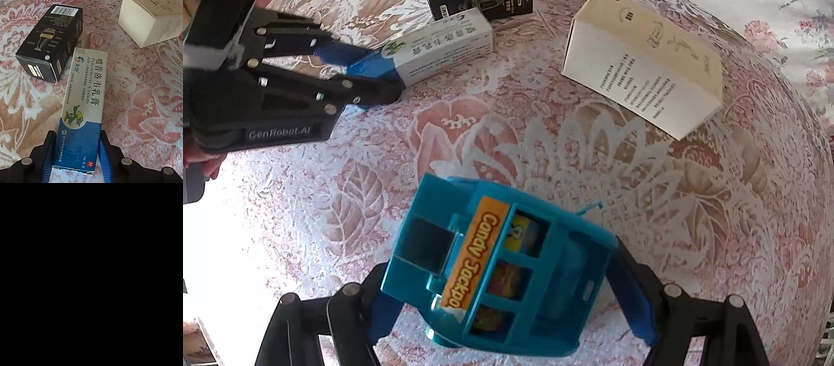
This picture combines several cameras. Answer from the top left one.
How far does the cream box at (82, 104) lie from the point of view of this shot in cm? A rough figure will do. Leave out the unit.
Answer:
12
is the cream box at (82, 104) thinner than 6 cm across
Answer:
yes
